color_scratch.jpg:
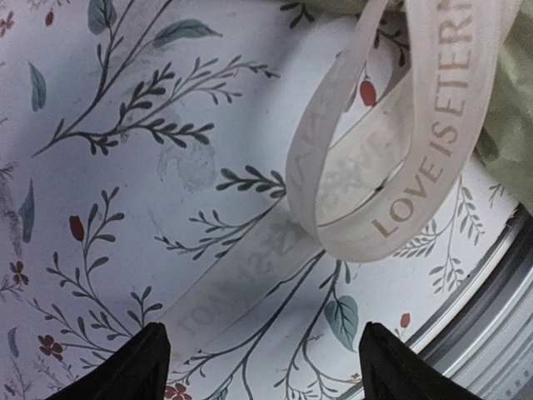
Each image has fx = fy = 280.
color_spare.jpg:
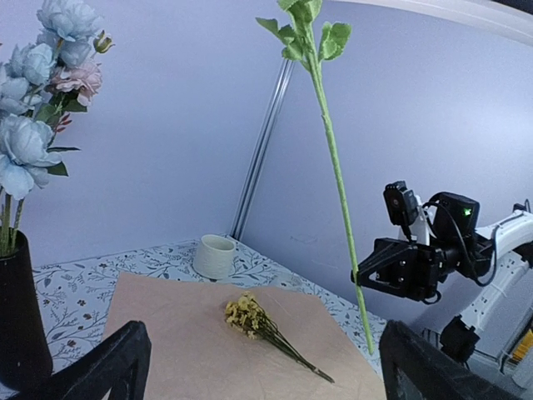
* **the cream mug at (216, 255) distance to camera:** 68 cm.
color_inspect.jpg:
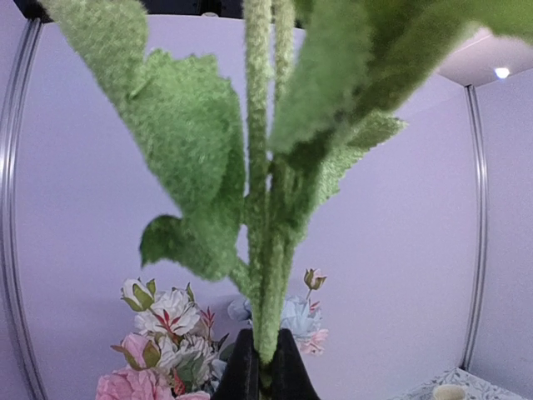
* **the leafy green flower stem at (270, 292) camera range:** 7 cm.
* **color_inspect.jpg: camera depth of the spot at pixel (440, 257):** 66 cm.
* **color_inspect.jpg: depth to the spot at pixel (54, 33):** 40 cm.
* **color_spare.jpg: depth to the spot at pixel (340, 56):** 83 cm.
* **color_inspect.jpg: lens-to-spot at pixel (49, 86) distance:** 40 cm.
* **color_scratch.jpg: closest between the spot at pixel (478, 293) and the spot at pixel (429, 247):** The spot at pixel (429, 247).
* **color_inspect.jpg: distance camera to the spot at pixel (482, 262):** 69 cm.
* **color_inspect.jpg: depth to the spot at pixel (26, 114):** 39 cm.
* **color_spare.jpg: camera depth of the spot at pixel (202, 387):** 36 cm.
